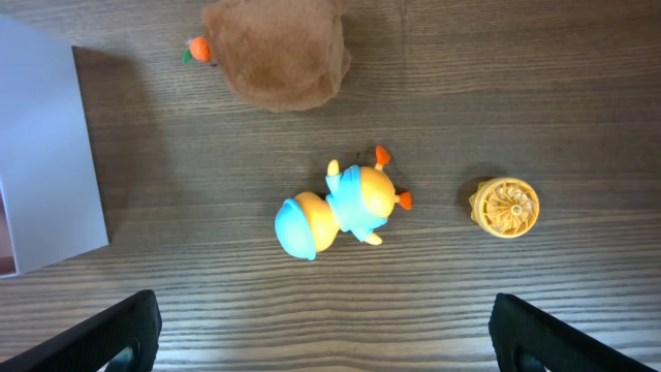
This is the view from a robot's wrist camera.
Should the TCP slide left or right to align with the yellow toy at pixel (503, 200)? right
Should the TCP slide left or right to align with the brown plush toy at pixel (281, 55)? left
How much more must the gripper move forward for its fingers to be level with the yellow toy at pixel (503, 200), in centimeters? 17.6 centimeters
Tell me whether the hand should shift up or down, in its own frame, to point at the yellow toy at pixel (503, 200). down
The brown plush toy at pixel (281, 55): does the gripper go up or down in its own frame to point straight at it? up
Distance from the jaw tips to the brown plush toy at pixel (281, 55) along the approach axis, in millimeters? 160 millimeters
